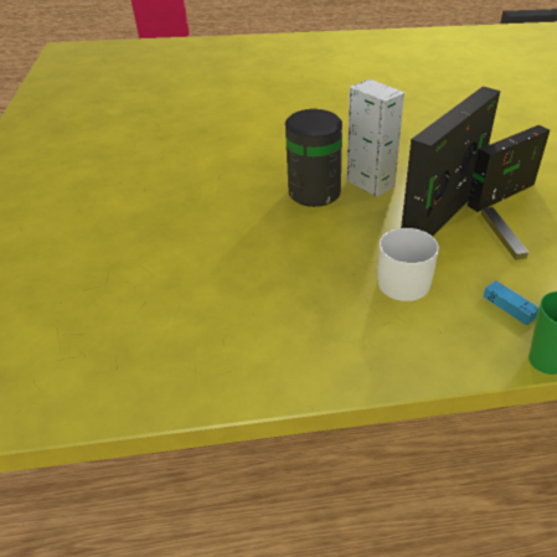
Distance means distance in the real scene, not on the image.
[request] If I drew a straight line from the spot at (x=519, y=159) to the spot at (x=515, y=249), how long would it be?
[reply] 144 mm
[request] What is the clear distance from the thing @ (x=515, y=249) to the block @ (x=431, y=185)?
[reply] 28 mm
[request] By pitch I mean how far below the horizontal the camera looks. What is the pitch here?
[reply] 41 degrees
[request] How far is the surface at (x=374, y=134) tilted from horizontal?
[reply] 90 degrees
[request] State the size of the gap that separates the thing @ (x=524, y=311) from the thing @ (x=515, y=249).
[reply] 67 mm
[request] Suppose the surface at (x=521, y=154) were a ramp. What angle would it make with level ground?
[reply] 90 degrees
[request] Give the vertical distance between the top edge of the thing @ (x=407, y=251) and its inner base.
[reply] 51 mm
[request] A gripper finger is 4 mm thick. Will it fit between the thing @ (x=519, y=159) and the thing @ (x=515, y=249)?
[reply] yes
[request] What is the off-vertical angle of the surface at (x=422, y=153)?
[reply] 0 degrees
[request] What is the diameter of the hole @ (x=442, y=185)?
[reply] 37 mm
